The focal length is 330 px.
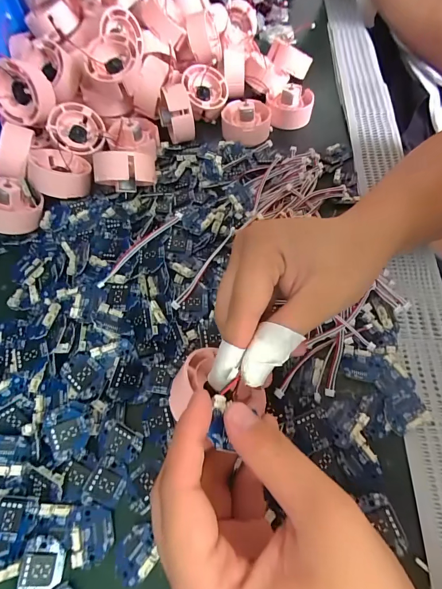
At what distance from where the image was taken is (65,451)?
0.199 m

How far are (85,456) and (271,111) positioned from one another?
0.370m

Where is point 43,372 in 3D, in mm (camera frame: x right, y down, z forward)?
(-122, 54, 224)

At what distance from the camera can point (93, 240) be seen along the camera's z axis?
272mm

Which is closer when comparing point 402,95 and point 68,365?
point 68,365

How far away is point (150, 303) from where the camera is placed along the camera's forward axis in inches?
9.27

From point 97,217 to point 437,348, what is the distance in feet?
0.966

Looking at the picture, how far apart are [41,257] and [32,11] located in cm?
28.2

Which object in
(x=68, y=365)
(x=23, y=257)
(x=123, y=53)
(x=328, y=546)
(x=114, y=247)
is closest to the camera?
(x=328, y=546)

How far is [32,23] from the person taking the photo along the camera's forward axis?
35.2 cm

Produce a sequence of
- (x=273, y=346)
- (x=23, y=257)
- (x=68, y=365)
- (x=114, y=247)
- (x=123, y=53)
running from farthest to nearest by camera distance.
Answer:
(x=123, y=53) > (x=23, y=257) > (x=114, y=247) > (x=68, y=365) > (x=273, y=346)

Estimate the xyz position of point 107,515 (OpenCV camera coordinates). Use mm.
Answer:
(-67, 131, 193)

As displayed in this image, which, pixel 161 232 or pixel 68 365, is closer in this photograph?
pixel 68 365

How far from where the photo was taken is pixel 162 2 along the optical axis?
36.1cm

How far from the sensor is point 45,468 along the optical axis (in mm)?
197

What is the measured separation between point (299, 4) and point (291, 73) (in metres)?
0.297

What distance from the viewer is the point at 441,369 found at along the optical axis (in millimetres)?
226

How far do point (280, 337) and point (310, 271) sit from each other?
1.43 inches

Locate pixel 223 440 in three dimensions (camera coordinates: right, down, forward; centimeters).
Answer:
(0.1, 6.5, 14.5)

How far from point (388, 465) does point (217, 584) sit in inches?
5.60

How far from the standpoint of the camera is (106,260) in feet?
0.845

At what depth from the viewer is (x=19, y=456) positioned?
205 millimetres
